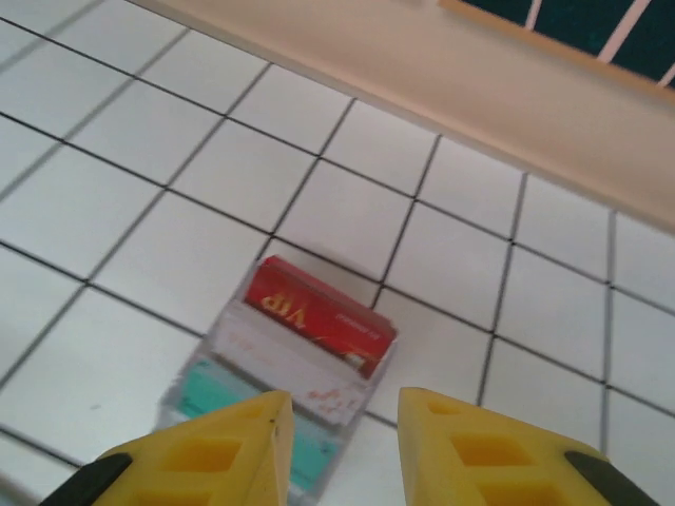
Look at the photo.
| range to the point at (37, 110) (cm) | 36.6 |
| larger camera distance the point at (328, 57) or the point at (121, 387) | point at (328, 57) |
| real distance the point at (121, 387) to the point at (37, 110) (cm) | 26.7 |
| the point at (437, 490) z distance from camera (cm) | 5.9 |
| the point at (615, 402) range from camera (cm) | 33.0 |
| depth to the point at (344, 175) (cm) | 39.3 |
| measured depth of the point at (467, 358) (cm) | 32.5 |
